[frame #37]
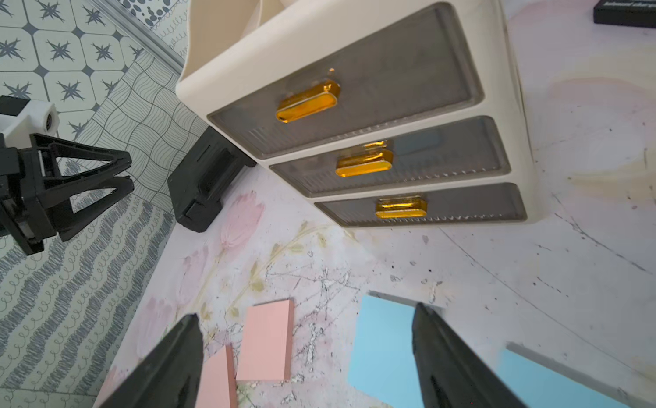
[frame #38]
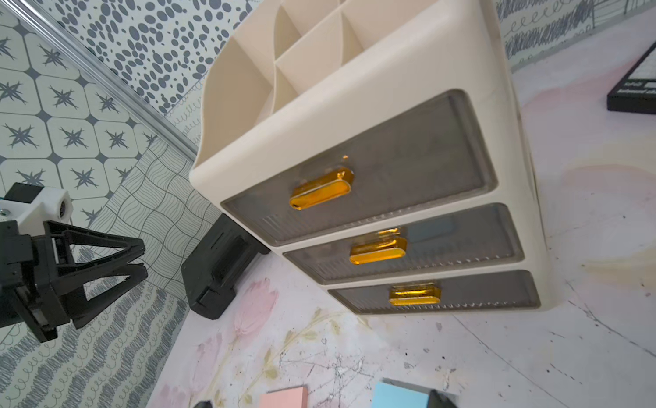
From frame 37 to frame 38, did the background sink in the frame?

yes

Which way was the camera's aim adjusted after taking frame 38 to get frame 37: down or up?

down

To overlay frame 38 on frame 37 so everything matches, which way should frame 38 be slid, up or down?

up

